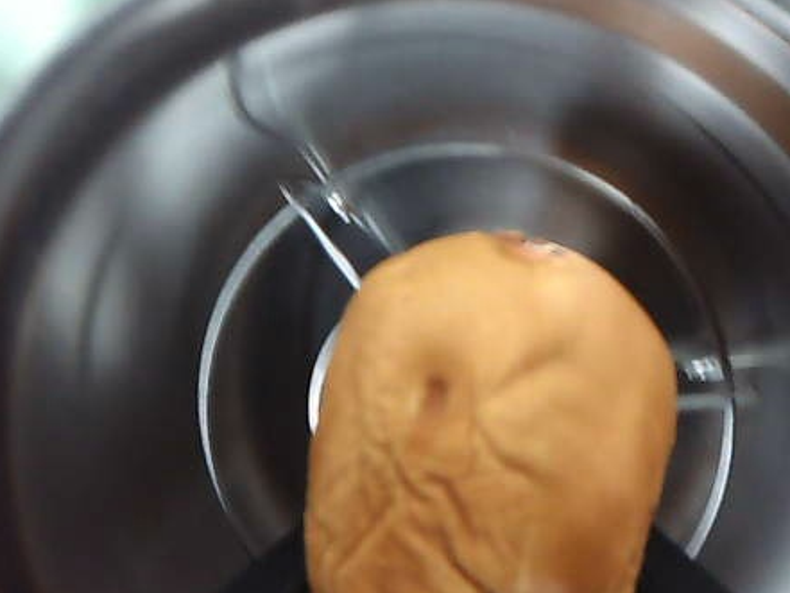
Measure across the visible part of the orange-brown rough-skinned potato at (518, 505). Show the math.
True size ≈ 4.1 cm
Endpoints: (309, 496), (652, 512)
Size in pixels = √((652 - 309)² + (512 - 496)²) = 343 px
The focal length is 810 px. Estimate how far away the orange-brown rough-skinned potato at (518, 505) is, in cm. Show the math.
Distance from the camera = focal length · true size / size in pixels = 810 · 4.1 / 343 = 9.7 cm
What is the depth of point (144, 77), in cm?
13.3
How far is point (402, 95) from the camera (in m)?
0.14
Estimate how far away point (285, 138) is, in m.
0.14
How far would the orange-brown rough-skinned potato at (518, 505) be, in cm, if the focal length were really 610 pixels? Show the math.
Distance from the camera = focal length · true size / size in pixels = 610 · 4.1 / 343 = 7.3 cm
